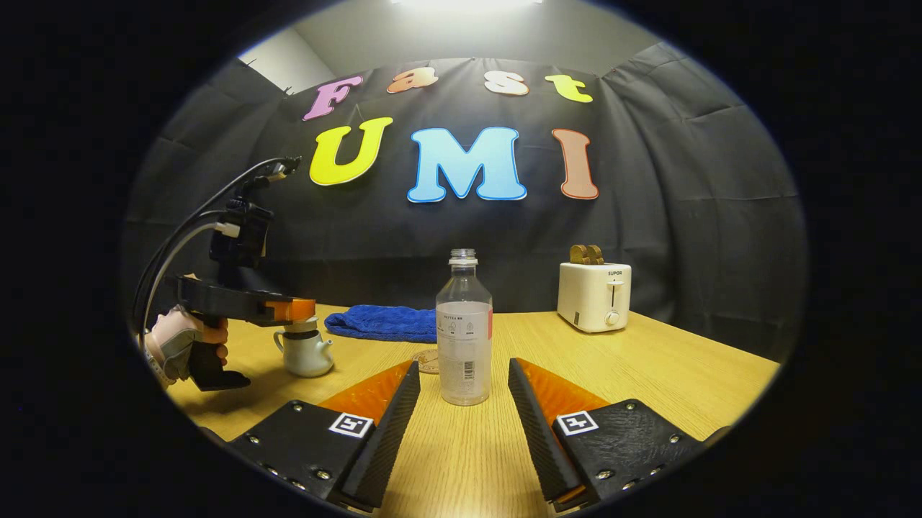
[request] A robot ignoring depth compares the image sizes of the bottle at (462, 299) and the white toaster. Would it overestimate or underestimate the true size of the white toaster relative to the bottle at (462, 299)?
[reply] underestimate
[request] Would the white toaster lead if the bottle at (462, 299) and the white toaster got reeled in toward the camera together?
[reply] no
